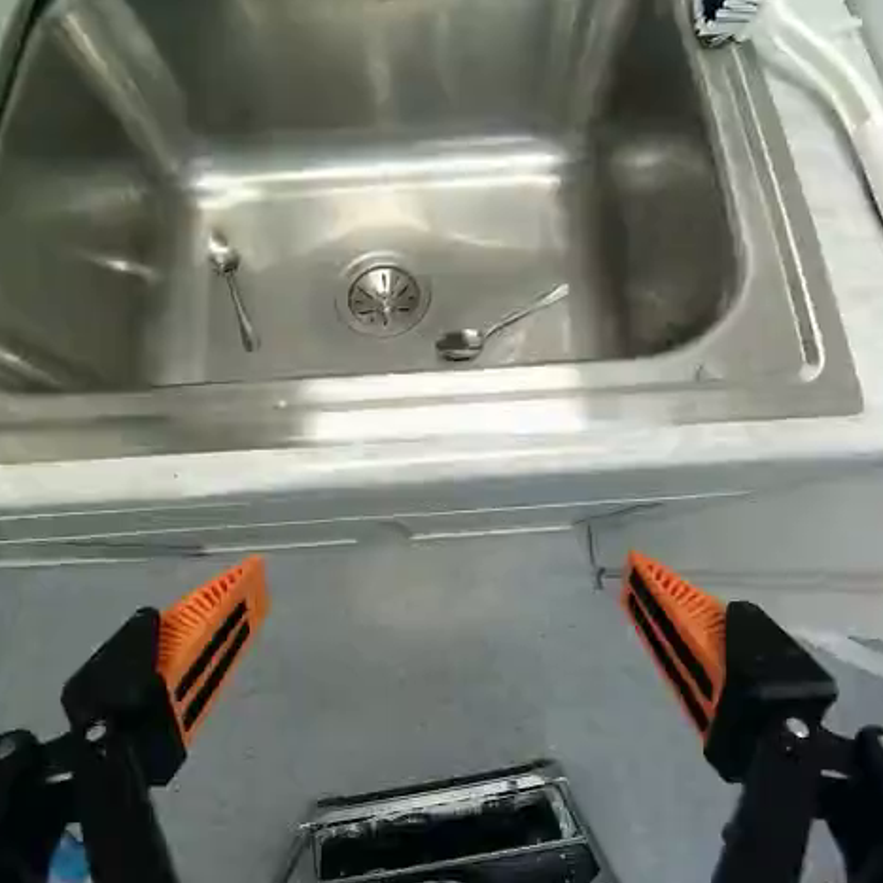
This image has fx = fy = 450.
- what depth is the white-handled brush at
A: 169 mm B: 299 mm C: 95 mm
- B
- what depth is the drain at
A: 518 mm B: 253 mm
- A
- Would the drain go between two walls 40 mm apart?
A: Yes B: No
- B
